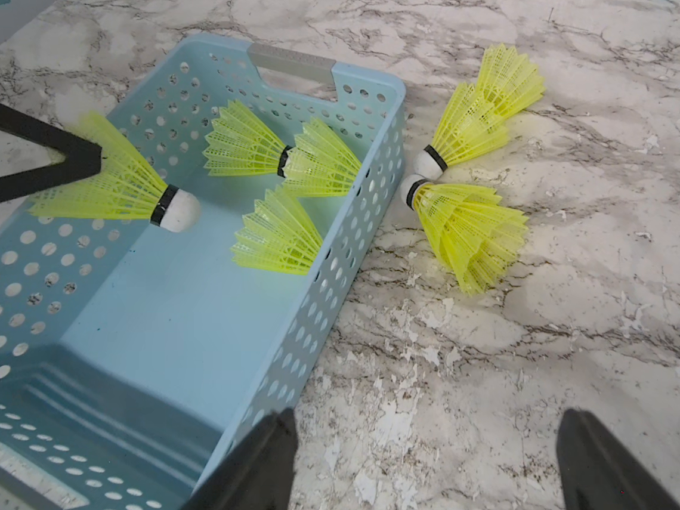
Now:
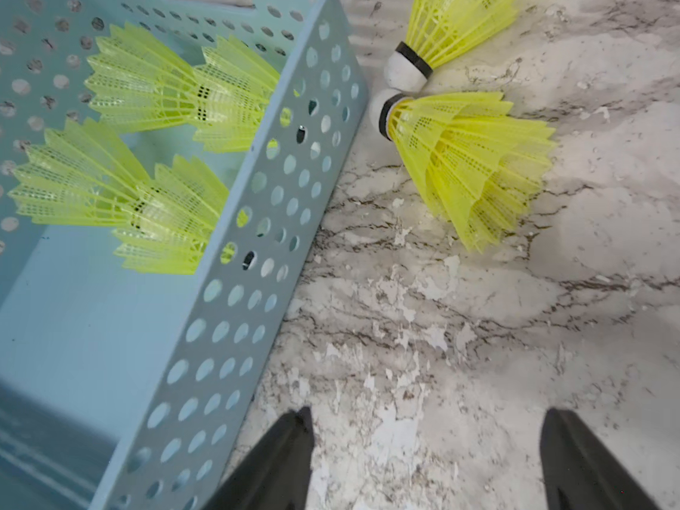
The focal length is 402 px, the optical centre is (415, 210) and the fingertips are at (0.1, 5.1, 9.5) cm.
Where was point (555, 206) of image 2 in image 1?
[524, 272]
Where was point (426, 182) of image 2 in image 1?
[439, 241]
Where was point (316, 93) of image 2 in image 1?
[380, 162]
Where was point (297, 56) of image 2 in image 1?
[380, 139]
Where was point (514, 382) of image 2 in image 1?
[486, 393]
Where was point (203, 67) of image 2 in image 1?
[301, 135]
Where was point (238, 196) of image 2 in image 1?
[330, 226]
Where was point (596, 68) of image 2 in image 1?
[559, 183]
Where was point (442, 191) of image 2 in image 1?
[450, 248]
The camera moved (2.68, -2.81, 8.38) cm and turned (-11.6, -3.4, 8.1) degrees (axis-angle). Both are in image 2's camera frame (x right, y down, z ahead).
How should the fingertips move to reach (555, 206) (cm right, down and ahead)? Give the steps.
Match in image 1: (524, 272)
Lens distortion: small, but non-square pixels can throw off triangulation
Depth by eye ≈ 21.4 cm
Right of the camera = (x − centre x) × depth ÷ focal length = (555 − 415) × 21.4 ÷ 402 = 7.5 cm
Down from the camera = (y − centre y) × depth ÷ focal length = (206 − 210) × 21.4 ÷ 402 = -0.2 cm
Offset = (right, down, depth) − fingertips = (7.5, -0.2, 21.4) − (0.1, 5.1, 9.5) = (7.4, -5.3, 11.9) cm
Is that point where the fingertips would close? no
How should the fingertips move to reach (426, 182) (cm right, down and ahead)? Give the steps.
Match in image 1: (439, 241)
Lens distortion: small
With the camera's turn undone = (439, 241) rotated by (11.6, 3.4, -8.1) degrees = (462, 154)
Parallax in x = 462 − 426 = 36 px
Pixels from centre = 462 − 415 = 47 px
Depth = (focal length × move right − pixels from centre × move ahead) ÷ parallax = (402 × 2.68 − 47 × 8.38) ÷ 36 = (1077.36 − 393.86) ÷ 36 = 683.5 ÷ 36 = 19.0 cm
Right of the camera = (x − centre x) × depth ÷ focal length = (426 − 415) × 19.0 ÷ 402 = 0.5 cm
Down from the camera = (y − centre y) × depth ÷ focal length = (182 − 210) × 19.0 ÷ 402 = -1.3 cm
Offset = (right, down, depth) − fingertips = (0.5, -1.3, 19.0) − (0.1, 5.1, 9.5) = (0.4, -6.4, 9.5) cm
Is that point where the fingertips would close? no
